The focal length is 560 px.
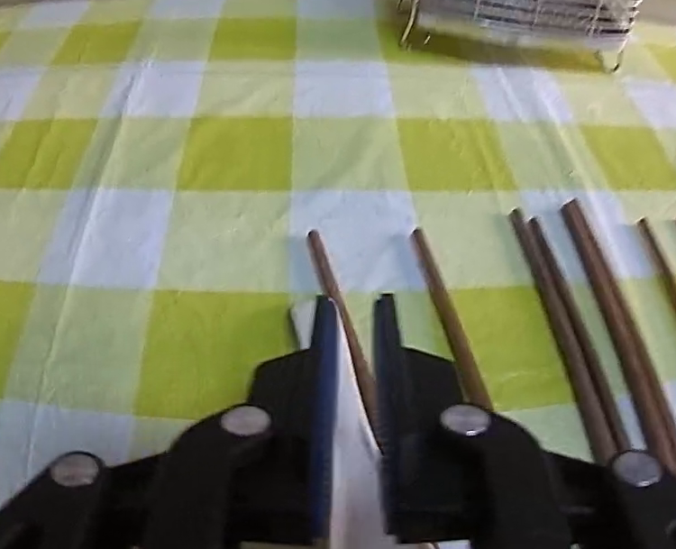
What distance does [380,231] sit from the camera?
25.1cm

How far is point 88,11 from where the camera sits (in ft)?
1.205

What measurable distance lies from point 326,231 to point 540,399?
118 millimetres

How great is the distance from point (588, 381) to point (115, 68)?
1.049ft

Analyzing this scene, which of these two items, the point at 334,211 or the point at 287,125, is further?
the point at 287,125

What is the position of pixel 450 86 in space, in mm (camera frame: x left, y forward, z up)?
(-69, 323, 115)

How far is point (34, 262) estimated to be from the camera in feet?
0.750

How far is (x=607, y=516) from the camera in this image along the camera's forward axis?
7.0 centimetres

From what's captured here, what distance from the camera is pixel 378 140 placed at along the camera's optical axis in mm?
288

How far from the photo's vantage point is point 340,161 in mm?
277

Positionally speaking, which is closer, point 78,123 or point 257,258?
point 257,258

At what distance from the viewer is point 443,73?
0.330m

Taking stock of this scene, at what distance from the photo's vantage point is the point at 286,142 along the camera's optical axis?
0.284m

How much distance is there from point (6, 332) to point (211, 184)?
121 mm

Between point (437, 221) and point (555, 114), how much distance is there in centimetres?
12.4

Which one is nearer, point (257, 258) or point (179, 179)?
point (257, 258)

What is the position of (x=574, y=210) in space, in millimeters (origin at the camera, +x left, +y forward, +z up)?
(-117, 258, 29)

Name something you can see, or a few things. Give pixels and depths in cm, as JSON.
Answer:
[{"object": "checked cloth", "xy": [88, 216], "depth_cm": 24.7}]
